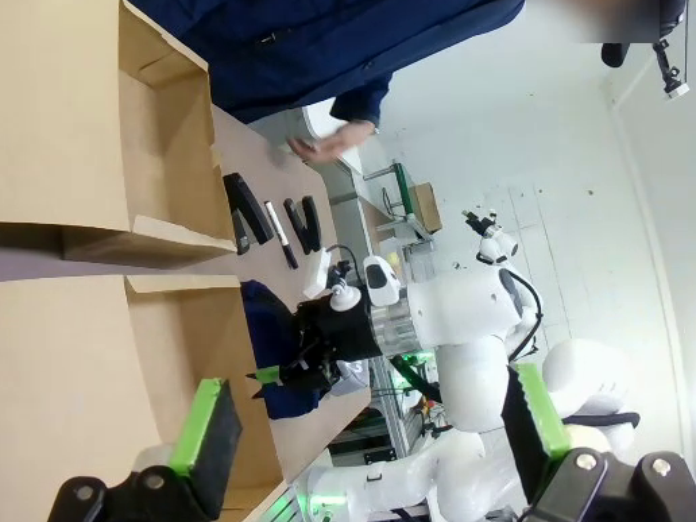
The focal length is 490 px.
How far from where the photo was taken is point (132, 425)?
31.1 cm

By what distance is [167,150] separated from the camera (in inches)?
22.40

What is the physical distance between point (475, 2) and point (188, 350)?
0.66 m

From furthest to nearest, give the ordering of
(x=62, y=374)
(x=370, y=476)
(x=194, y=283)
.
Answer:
(x=370, y=476)
(x=194, y=283)
(x=62, y=374)

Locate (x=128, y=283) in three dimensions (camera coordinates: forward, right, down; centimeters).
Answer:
(35.1, -16.9, 1.8)

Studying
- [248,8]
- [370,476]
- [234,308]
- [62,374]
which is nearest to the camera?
[62,374]

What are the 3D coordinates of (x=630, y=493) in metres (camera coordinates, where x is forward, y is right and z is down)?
(0.086, 0.061, 0.051)

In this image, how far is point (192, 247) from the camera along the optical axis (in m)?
0.47

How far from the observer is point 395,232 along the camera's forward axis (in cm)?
272.8

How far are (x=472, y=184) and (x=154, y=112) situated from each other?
3423 millimetres

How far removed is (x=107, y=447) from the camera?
28.5 cm

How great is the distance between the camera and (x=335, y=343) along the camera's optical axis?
0.61 meters

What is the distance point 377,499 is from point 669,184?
2.95 metres

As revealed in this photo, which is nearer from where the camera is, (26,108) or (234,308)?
(26,108)

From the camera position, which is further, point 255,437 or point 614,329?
point 614,329

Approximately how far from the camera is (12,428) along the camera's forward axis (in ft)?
0.75

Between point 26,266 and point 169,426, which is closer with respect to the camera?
point 26,266

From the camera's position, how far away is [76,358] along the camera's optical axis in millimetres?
286

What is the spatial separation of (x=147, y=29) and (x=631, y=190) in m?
3.73

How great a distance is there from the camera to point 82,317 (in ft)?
0.98

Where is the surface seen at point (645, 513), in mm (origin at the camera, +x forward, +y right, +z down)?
(81, 63, 55)

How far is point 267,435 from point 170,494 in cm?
44.2

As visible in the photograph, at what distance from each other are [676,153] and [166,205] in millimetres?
3210
